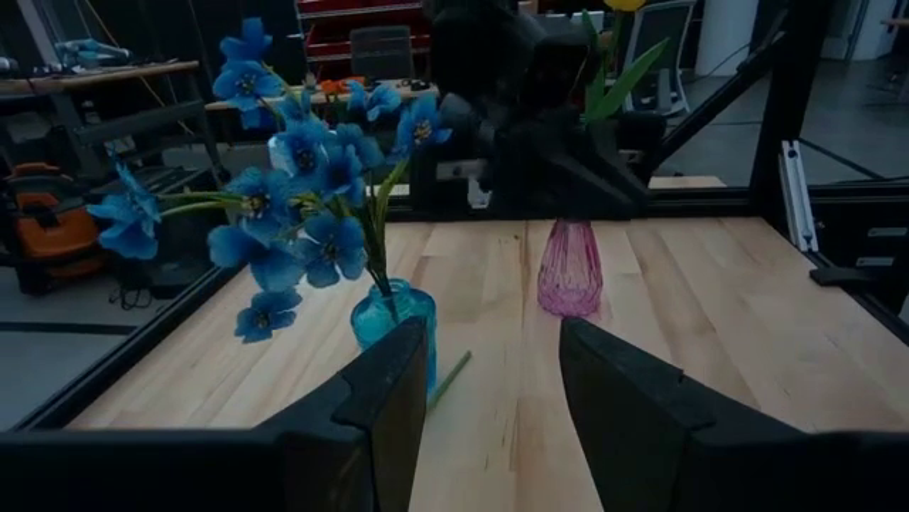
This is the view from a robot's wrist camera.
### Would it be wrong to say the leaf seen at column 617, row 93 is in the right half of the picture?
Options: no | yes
no

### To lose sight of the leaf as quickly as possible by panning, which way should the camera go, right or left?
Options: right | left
left

